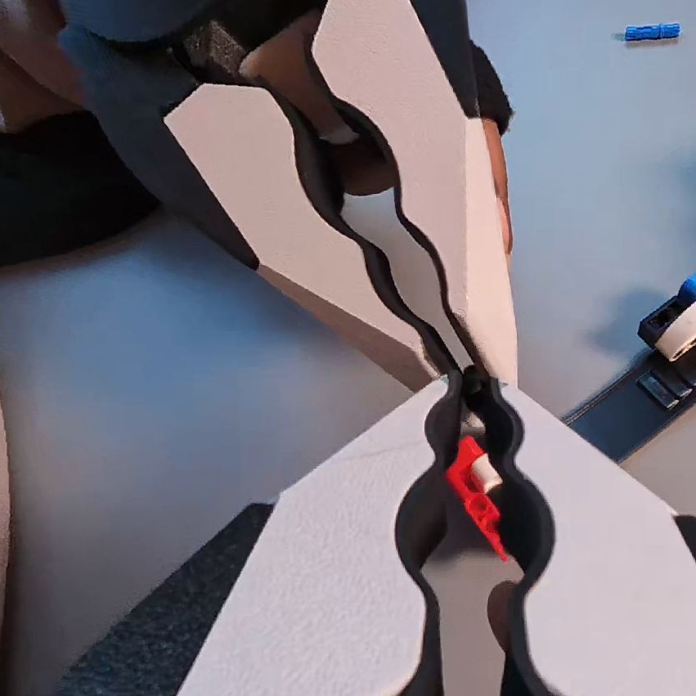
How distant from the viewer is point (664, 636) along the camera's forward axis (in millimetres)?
66

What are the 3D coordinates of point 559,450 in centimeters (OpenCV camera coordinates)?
(3.5, 1.7, 10.2)

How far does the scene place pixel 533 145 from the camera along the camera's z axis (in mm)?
287

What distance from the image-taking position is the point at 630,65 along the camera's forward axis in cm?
29.8

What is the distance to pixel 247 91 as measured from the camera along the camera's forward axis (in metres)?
0.169

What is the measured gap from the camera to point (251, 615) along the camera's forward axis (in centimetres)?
7.8

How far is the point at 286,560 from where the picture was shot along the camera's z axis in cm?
8.6

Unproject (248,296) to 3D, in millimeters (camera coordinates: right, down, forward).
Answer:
(-35, -17, 281)

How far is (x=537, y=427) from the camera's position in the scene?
0.358 feet

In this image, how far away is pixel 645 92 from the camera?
0.288 m

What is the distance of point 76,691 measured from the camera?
7.2cm
